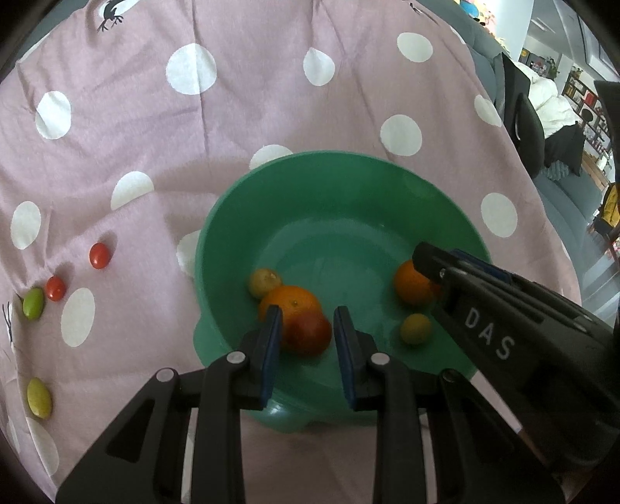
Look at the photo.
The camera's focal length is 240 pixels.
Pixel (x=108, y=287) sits 18.3 centimeters from the camera.
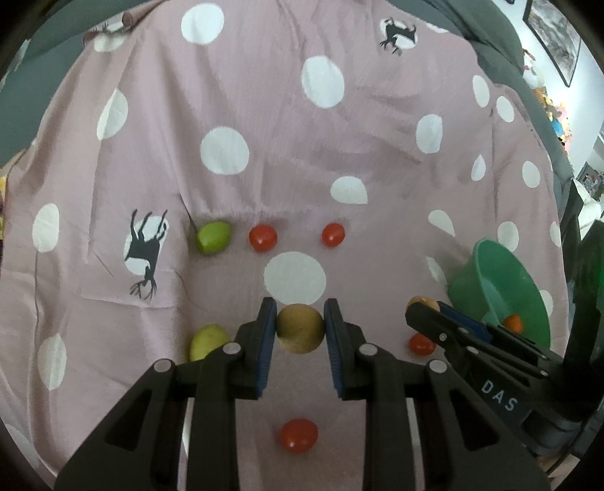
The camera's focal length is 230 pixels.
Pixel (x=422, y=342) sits 19.9 centimeters from the camera.
